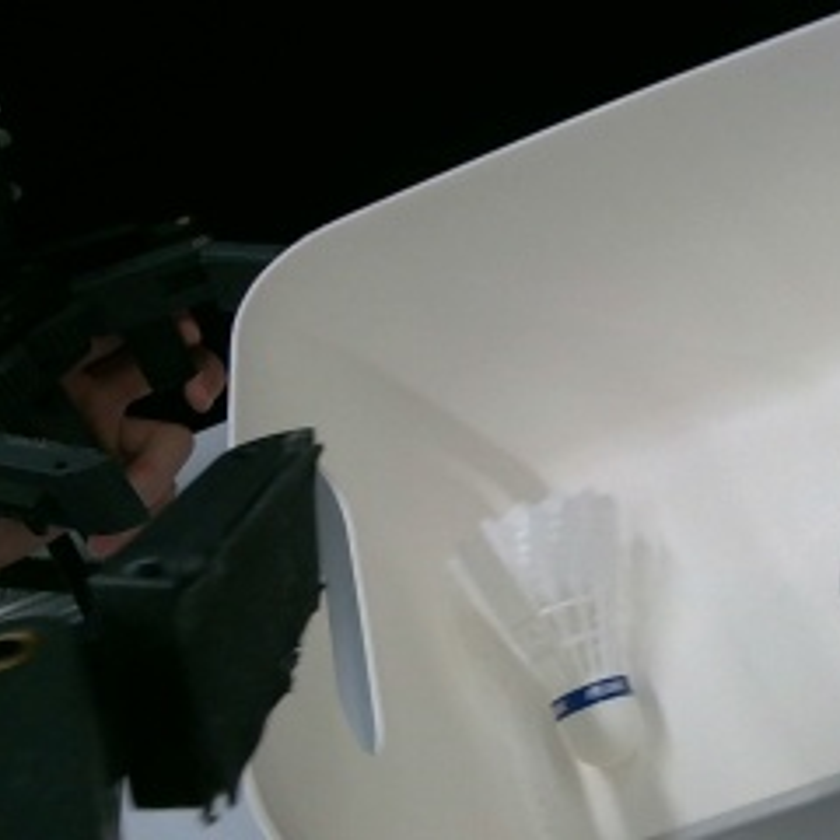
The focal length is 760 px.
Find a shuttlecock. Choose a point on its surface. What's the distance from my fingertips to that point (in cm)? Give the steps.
Where the fingertips would meet: at (570, 464), depth ≈ 11.2 cm
Shuttlecock: at (540, 575), depth ≈ 28.6 cm
Ahead = object depth - fingertip depth = 28.6 - 11.2 = 17.4 cm
Right of the fingertips ≈ 0.3 cm
Down from the fingertips ≈ 5.2 cm
Straight-line distance = √(ahead² + right² + down²) = √(17.4² + 0.3² + 5.2²) = 18.2 cm
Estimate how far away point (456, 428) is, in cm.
28.0
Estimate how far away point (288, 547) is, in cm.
8.7
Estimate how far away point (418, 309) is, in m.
0.242
